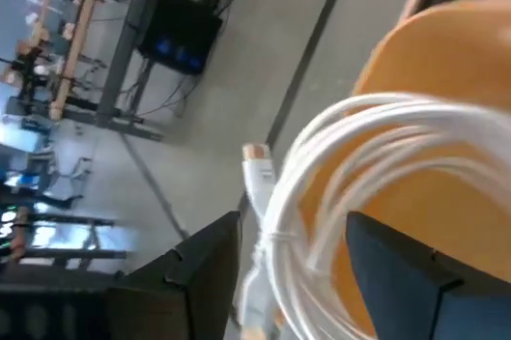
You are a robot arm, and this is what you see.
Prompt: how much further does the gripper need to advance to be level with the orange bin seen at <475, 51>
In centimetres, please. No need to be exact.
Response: Around 10 centimetres to go.

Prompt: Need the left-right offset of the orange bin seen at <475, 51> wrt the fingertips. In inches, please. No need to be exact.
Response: My estimate is 5 inches right.

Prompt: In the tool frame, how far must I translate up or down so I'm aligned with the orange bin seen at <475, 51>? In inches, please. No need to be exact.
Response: Go 2 inches up.

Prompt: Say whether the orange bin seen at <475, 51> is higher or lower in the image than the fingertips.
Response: In the image, the orange bin seen at <475, 51> appears higher than the fingertips.

